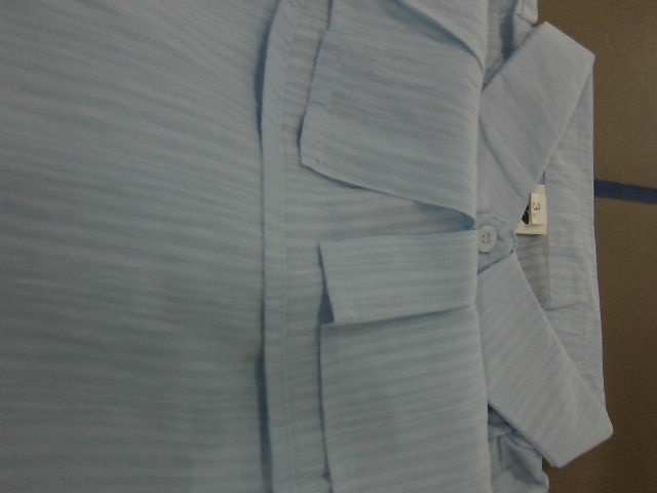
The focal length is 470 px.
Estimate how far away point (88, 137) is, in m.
0.139
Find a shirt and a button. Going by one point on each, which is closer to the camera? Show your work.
Shirt: at (261, 295), depth ≈ 16.1 cm
Button: at (487, 231), depth ≈ 21.5 cm
Compare the depths: 16.1 < 21.5
Closer to the camera: shirt
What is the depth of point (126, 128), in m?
0.144
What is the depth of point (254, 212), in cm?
16.1
